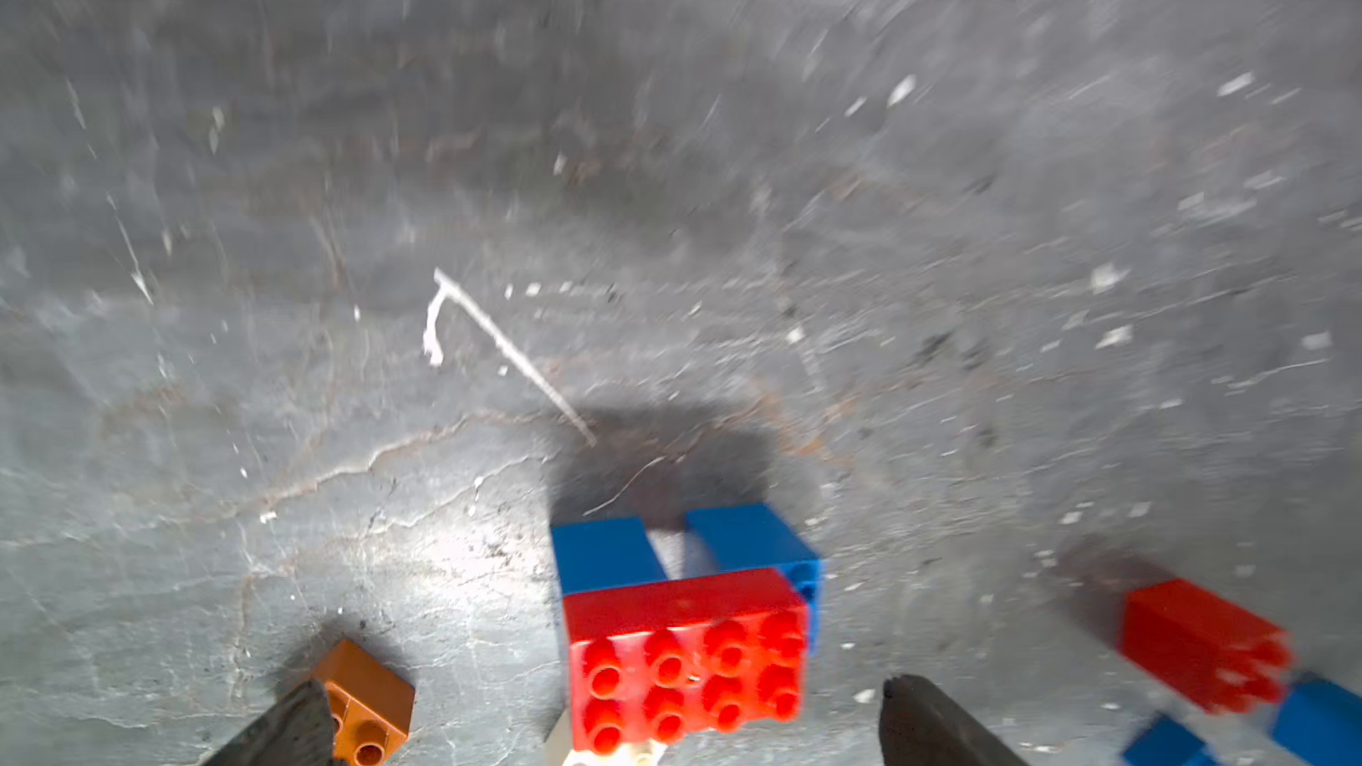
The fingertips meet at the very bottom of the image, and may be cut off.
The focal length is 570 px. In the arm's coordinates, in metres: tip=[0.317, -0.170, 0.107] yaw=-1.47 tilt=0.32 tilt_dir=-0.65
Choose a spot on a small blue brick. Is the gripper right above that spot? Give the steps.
Small blue brick: pixel (606, 557)
Spot straight below the gripper: (549, 497)
Error right in the image ≈ 0.014 m
Error up in the image ≈ -0.011 m
Image right, in the arm's axes = (cos(yaw), sin(yaw)) = (cos(-1.47), sin(-1.47)) = (0.101, -0.995)
Image up, in the arm's axes = (-sin(yaw), cos(yaw)) = (0.995, 0.101)
Move = error right * image right + error up * image up = 0.014 * (0.101, -0.995) + (-0.011) * (0.995, 0.101) = (-0.010, -0.015) m
New position = tip + move = (0.317, -0.170) + (-0.010, -0.015) = (0.307, -0.185) m
Distance to move = sqrt((-0.010)^2 + (-0.015)^2) = 0.018 m
Lined up (within 0.02 m)? 0.018 < 0.02, so yes
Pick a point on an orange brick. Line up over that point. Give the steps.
Orange brick: pixel (372, 697)
Spot straight below the gripper: (549, 497)
Error right in the image ≈ -0.059 m
Error up in the image ≈ -0.052 m
Image right, in the arm's axes = (cos(yaw), sin(yaw)) = (cos(-1.47), sin(-1.47)) = (0.101, -0.995)
Image up, in the arm's axes = (-sin(yaw), cos(yaw)) = (0.995, 0.101)
Move = error right * image right + error up * image up = -0.059 * (0.101, -0.995) + (-0.052) * (0.995, 0.101) = (-0.058, 0.053) m
New position = tip + move = (0.317, -0.170) + (-0.058, 0.053) = (0.259, -0.117) m
Distance to move = sqrt((-0.058)^2 + 0.053^2) = 0.079 m
Lined up to begin with (within 0.02 m)? 0.079 >= 0.02, so no
